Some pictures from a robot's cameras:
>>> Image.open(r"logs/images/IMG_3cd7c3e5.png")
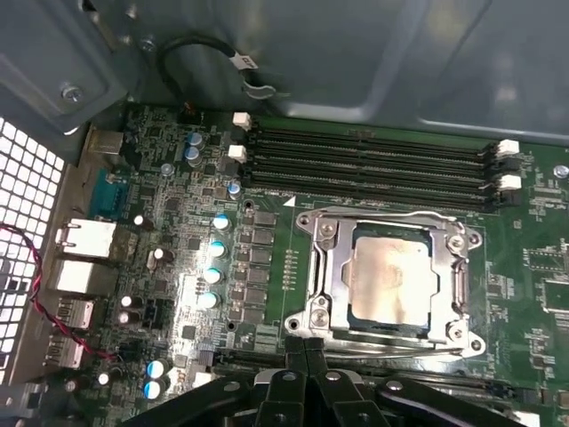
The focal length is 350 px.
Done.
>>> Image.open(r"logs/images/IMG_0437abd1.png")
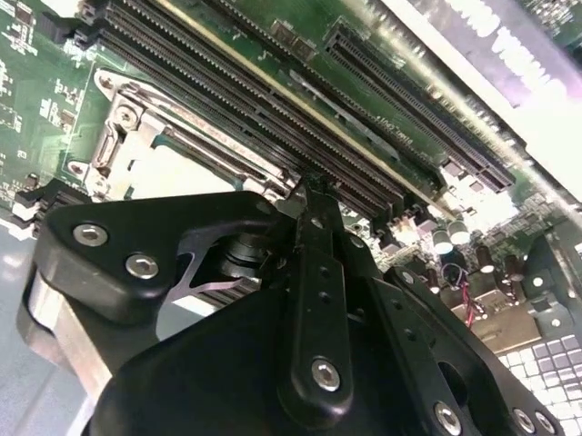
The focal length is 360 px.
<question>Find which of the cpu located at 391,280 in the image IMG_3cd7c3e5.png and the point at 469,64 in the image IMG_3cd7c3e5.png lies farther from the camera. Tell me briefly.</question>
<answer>Farther: the cpu located at 391,280 in the image IMG_3cd7c3e5.png</answer>
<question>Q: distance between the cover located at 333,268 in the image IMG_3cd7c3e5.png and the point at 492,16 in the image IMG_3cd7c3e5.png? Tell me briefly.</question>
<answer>Roughly 126 millimetres in a straight line.</answer>
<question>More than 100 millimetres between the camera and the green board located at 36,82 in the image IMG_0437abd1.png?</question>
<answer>Yes.</answer>
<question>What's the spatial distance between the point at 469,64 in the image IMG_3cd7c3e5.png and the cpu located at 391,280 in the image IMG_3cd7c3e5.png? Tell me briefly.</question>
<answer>Around 107 millimetres, point to point.</answer>
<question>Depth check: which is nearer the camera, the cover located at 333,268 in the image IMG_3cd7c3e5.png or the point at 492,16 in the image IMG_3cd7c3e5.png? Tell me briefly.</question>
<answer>The nearer one is the point at 492,16 in the image IMG_3cd7c3e5.png.</answer>
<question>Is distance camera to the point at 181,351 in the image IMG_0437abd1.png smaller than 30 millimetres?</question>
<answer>No.</answer>
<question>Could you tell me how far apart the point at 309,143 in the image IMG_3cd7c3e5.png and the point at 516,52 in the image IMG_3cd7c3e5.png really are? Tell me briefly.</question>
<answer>My estimate is 105 millimetres.</answer>
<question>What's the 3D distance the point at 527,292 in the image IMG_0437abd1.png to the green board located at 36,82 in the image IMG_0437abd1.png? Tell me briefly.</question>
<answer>Roughly 239 millimetres in a straight line.</answer>
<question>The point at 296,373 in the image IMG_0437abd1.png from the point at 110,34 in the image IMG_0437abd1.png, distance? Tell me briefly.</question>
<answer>It comes to 126 millimetres.</answer>
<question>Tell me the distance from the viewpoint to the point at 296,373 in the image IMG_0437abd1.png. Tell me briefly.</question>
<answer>That's 60 millimetres.</answer>
